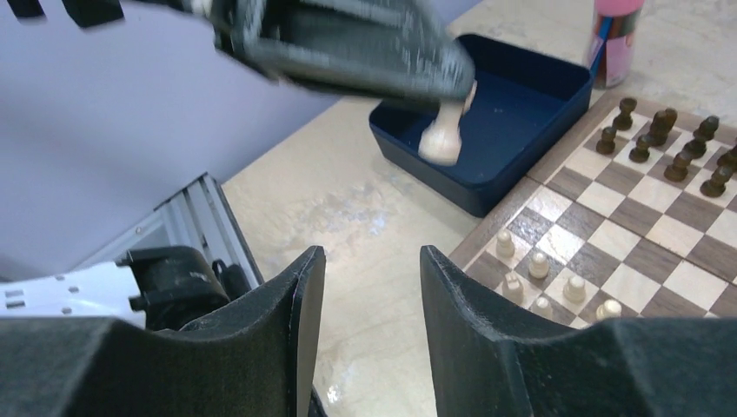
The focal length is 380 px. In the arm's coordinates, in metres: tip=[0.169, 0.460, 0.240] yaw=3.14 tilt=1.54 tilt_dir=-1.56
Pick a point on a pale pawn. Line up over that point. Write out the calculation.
Pale pawn: at (505, 245)
Spot straight below the gripper: (459, 381)
Error right in the picture ≈ 0.061 m
Error up in the picture ≈ 0.101 m
Picture right, in the arm's axes = (cos(yaw), sin(yaw)) = (cos(3.14), sin(3.14)) = (-1.000, 0.002)
Picture up, in the arm's axes = (-sin(yaw), cos(yaw)) = (-0.002, -1.000)
Move = error right × picture right + error up × picture up = 0.061 × (-1.000, 0.002) + 0.101 × (-0.002, -1.000) = (-0.061, -0.101) m
Goal = tip + move = (0.169, 0.460) + (-0.061, -0.101) = (0.108, 0.359) m
Length of the move = √((-0.061)² + (-0.101)²) = 0.118 m
Lined up before moving (within 0.02 m)? 0.118 ≥ 0.02, so no
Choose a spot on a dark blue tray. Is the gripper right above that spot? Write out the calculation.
Dark blue tray: at (533, 90)
Spot straight below the gripper: (459, 381)
Error right in the picture ≈ 0.136 m
Error up in the picture ≈ 0.319 m
Picture right, in the arm's axes = (cos(yaw), sin(yaw)) = (cos(3.14), sin(3.14)) = (-1.000, 0.002)
Picture up, in the arm's axes = (-sin(yaw), cos(yaw)) = (-0.002, -1.000)
Move = error right × picture right + error up × picture up = 0.136 × (-1.000, 0.002) + 0.319 × (-0.002, -1.000) = (-0.137, -0.319) m
Goal = tip + move = (0.169, 0.460) + (-0.137, -0.319) = (0.032, 0.141) m
Length of the move = √((-0.137)² + (-0.319)²) = 0.347 m
Lined up (within 0.02 m)? 0.347 ≥ 0.02, so no
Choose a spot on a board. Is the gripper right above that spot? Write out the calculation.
Board: at (627, 229)
Spot straight below the gripper: (459, 381)
Error right in the picture ≈ 0.161 m
Error up in the picture ≈ 0.101 m
Picture right, in the arm's axes = (cos(yaw), sin(yaw)) = (cos(3.14), sin(3.14)) = (-1.000, 0.002)
Picture up, in the arm's axes = (-sin(yaw), cos(yaw)) = (-0.002, -1.000)
Move = error right × picture right + error up × picture up = 0.161 × (-1.000, 0.002) + 0.101 × (-0.002, -1.000) = (-0.161, -0.101) m
Goal = tip + move = (0.169, 0.460) + (-0.161, -0.101) = (0.008, 0.359) m
Length of the move = √((-0.161)² + (-0.101)²) = 0.190 m
Lined up (within 0.02 m)? 0.190 ≥ 0.02, so no
